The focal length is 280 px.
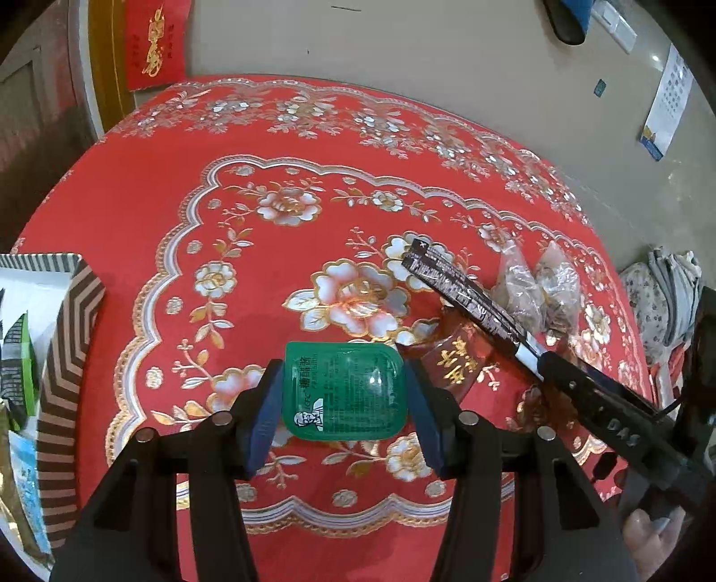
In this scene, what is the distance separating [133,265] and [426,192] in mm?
261

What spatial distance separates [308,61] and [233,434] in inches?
21.87

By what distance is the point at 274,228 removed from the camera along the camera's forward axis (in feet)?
0.62

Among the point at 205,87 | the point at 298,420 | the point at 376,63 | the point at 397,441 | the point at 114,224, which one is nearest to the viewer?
the point at 298,420

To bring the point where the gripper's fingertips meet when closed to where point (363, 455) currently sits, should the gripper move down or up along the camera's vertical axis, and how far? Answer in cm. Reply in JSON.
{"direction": "down", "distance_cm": 4.9}

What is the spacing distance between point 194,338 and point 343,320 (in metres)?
0.09

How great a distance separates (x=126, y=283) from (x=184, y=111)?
28.2 cm

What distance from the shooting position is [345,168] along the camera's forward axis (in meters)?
0.24

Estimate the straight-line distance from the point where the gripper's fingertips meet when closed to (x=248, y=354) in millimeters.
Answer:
52

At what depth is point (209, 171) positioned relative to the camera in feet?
0.68

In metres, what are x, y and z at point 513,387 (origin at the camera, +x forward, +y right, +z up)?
(0.161, 0.120, -0.067)

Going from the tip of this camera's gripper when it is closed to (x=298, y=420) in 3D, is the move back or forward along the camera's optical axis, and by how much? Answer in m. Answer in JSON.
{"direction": "back", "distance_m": 0.028}

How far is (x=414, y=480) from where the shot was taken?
122 mm

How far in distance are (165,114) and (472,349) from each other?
440 mm

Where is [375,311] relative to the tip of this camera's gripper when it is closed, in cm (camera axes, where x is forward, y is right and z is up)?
(4.0, 2.0, 2.4)

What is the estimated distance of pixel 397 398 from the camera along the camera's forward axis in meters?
0.11

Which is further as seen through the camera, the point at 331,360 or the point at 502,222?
the point at 502,222

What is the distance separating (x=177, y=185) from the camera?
19.4 centimetres

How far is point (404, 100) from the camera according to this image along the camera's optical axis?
407 mm

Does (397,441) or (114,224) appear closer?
(397,441)

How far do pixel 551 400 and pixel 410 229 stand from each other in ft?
0.59

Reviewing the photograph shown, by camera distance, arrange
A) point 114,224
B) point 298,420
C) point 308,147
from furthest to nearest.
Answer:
point 308,147 > point 114,224 > point 298,420

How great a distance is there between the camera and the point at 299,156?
0.24 m

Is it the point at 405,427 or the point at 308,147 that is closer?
the point at 405,427

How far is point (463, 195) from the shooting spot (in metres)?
0.27

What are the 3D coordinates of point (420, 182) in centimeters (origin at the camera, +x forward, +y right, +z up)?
(25.9, 7.8, 11.4)

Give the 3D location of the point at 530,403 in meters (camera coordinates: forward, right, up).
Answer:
(0.157, 0.137, -0.080)
